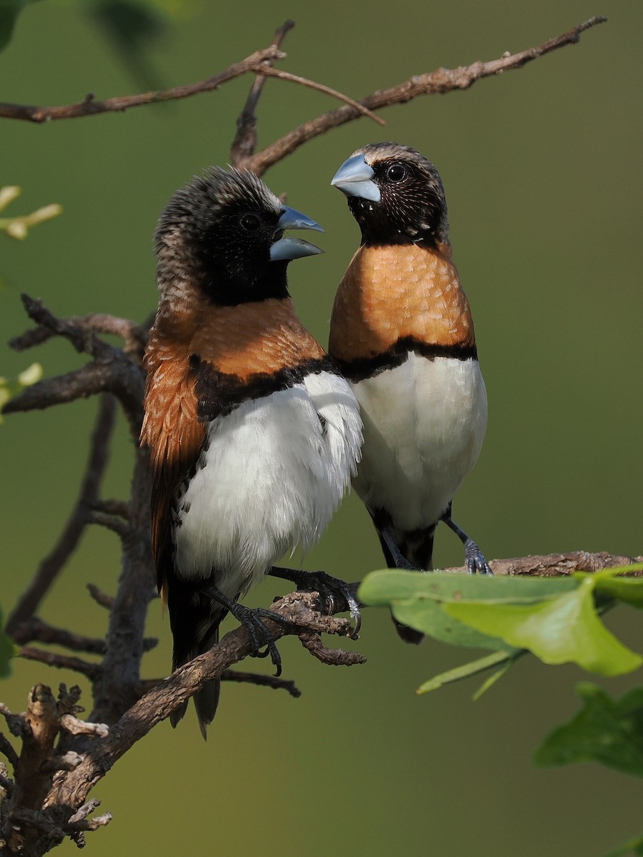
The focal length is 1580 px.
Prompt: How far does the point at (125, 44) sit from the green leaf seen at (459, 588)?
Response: About 160 mm

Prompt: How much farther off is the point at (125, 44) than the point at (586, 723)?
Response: About 80 mm

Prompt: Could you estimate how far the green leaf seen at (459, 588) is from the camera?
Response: About 305 mm

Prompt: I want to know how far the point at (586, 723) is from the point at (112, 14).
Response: About 198 mm

